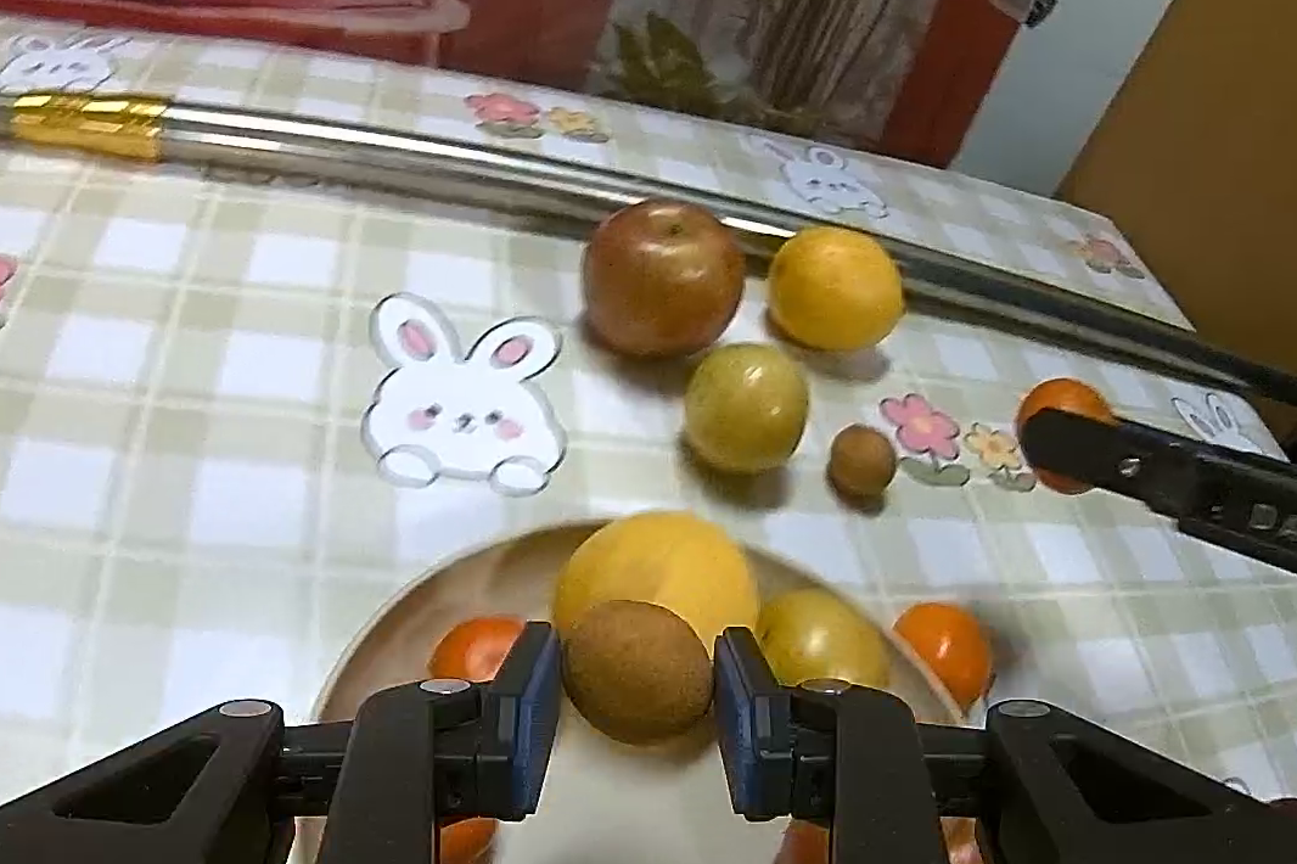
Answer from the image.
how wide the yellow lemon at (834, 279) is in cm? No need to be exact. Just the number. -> 6
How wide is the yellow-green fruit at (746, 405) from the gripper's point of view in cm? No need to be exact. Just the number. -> 4
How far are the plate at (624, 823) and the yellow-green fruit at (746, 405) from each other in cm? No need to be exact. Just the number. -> 15
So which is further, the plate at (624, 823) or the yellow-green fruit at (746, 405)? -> yellow-green fruit
